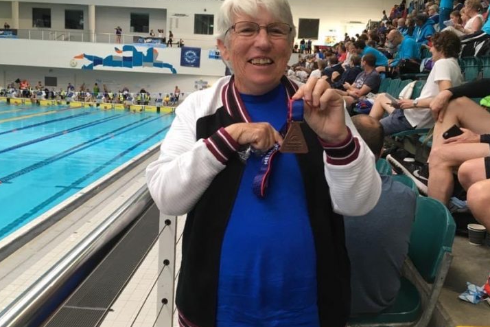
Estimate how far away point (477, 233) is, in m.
1.954
